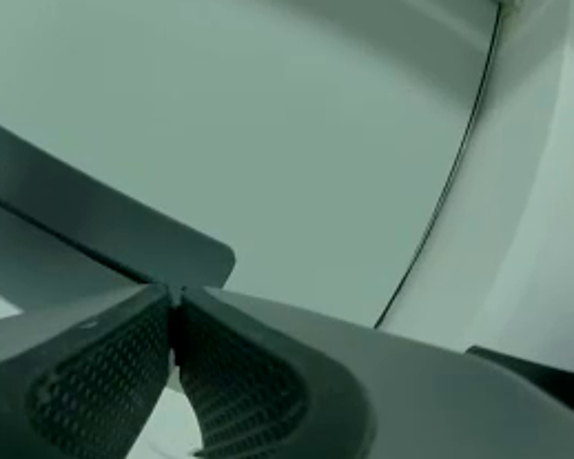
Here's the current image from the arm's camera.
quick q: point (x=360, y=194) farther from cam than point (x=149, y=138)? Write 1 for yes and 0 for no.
1
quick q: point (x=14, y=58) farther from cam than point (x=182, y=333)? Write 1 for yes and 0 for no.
1
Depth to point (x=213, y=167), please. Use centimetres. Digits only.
65.6
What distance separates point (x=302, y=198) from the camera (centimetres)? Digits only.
71.0
